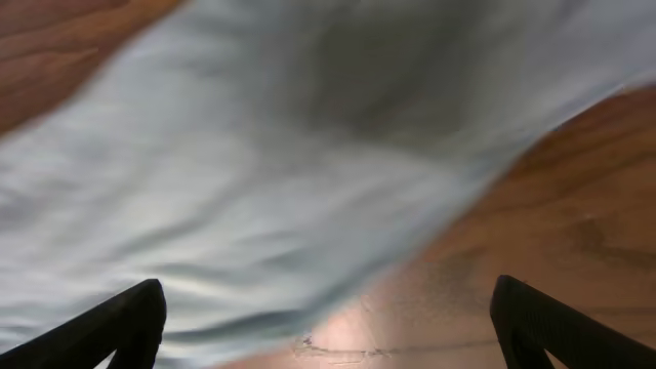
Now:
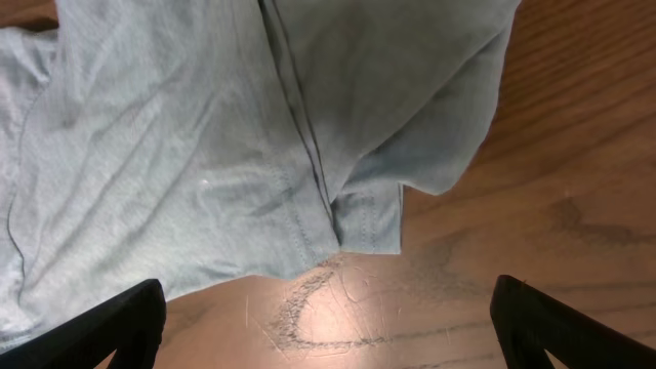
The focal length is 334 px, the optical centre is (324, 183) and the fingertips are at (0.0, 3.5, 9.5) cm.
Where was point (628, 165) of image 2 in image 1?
[652, 190]
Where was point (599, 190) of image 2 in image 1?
[622, 213]
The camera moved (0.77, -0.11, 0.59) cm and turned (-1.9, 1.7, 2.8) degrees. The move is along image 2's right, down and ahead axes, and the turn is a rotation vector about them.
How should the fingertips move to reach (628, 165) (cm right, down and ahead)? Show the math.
Same point in image 1: (652, 190)
Lens distortion: small
Corrected for the turn = (652, 190) rotated by (1.9, -1.7, -2.8) degrees = (633, 164)
Disparity in x = 633 - 628 = 5 px, too small to triangulate
Estimated depth ~ 16.9 cm
Right of the camera ~ 15.6 cm
Down from the camera ~ -0.9 cm
Offset = (right, down, depth) - fingertips = (15.6, -0.9, 16.9) - (0.0, 3.5, 9.5) = (15.6, -4.4, 7.4) cm
Is that point where the fingertips would close? no
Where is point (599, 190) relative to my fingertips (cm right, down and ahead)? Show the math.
Same point in image 1: (622, 213)
Lens distortion: small
Corrected for the turn = (622, 213) rotated by (1.9, -1.7, -2.8) degrees = (605, 187)
Disparity in x = 605 - 599 = 6 px, too small to triangulate
Estimated depth ~ 17.3 cm
Right of the camera ~ 14.4 cm
Down from the camera ~ 0.4 cm
Offset = (right, down, depth) - fingertips = (14.4, 0.4, 17.3) - (0.0, 3.5, 9.5) = (14.4, -3.1, 7.8) cm
Is that point where the fingertips would close? no
